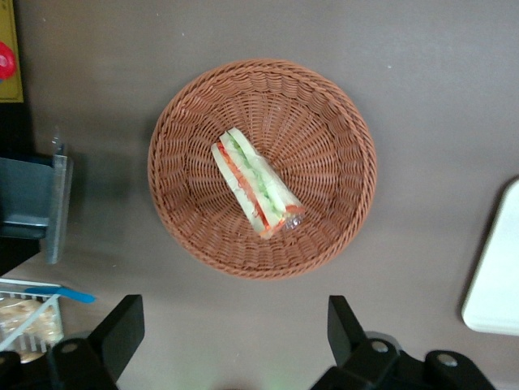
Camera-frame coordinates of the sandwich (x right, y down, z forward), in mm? (-8, -16, 367)
